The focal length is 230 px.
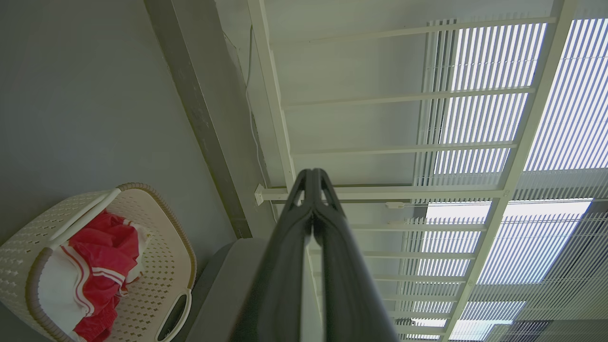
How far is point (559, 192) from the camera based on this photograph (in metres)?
1.02

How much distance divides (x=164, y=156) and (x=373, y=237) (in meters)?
1.00

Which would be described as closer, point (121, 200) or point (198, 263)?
point (121, 200)

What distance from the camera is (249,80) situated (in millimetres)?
974

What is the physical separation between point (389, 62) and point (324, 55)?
0.827ft

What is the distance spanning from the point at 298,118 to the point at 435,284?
1.18 meters

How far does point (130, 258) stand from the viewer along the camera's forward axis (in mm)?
426

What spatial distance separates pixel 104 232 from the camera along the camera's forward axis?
15.84 inches

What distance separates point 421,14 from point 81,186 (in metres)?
1.04

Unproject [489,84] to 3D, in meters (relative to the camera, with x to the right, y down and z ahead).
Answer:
(0.660, -0.281, 0.793)

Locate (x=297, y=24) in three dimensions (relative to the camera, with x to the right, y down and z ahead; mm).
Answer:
(-23, -507, 832)

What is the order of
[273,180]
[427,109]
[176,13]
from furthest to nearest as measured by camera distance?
[273,180]
[427,109]
[176,13]

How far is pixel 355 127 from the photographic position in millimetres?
1033

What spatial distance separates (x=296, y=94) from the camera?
1.00 meters

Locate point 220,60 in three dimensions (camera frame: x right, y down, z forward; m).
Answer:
(-0.279, -0.348, 0.773)

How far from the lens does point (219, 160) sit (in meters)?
0.78

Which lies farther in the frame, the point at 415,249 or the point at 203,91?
the point at 415,249

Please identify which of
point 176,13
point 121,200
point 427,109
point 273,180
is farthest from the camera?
point 273,180

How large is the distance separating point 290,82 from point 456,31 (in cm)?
62.0

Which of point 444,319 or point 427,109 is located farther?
point 444,319

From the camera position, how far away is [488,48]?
0.76 m

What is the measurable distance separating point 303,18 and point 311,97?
0.29 metres

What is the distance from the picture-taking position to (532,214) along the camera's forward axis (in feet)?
3.54
